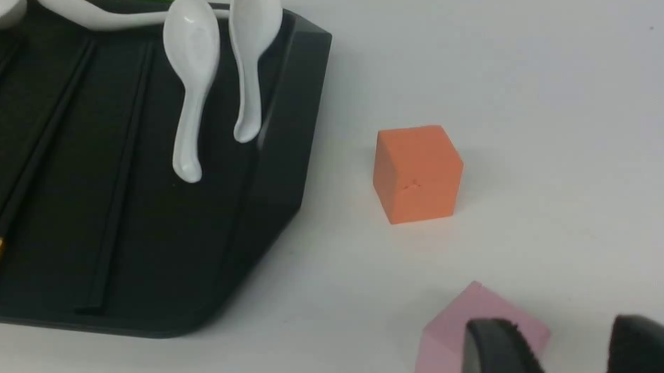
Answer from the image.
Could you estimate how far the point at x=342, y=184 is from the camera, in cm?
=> About 37.2 centimetres.
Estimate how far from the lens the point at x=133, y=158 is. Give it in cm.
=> About 38.3 centimetres.
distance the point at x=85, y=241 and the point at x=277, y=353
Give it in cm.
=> About 12.4 centimetres.
